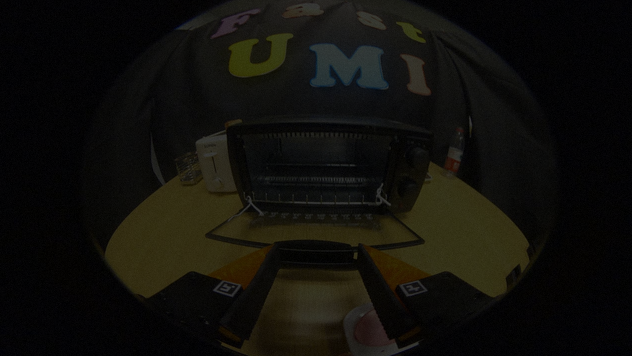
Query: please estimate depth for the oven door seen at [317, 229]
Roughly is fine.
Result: 0.25 m
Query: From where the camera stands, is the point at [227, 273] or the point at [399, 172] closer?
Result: The point at [227, 273]
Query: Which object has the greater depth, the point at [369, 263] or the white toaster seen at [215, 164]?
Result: The white toaster seen at [215, 164]
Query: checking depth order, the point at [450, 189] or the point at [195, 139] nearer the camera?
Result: The point at [450, 189]
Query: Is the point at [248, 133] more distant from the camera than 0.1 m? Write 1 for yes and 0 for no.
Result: 1
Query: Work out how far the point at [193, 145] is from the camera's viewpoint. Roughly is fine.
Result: 0.61 m
